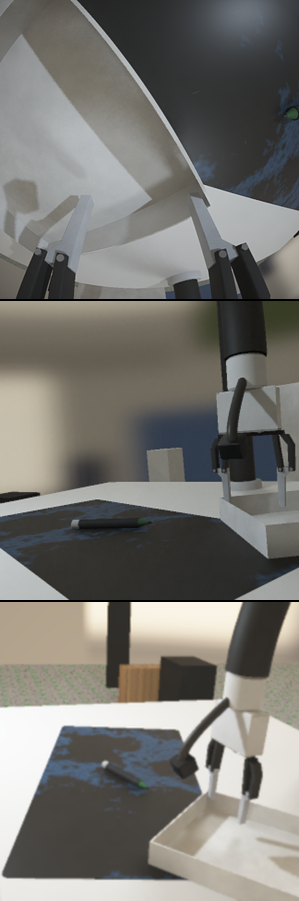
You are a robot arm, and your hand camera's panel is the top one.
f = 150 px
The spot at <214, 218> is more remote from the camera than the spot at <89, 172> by 5.1 cm.
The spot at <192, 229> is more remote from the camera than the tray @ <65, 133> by 7.3 cm.
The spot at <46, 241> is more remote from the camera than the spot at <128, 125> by 6.6 cm.
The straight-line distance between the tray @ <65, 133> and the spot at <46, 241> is 20.3 cm.
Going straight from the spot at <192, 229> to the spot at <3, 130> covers 24.3 cm.
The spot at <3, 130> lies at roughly 9.0 cm from the camera.
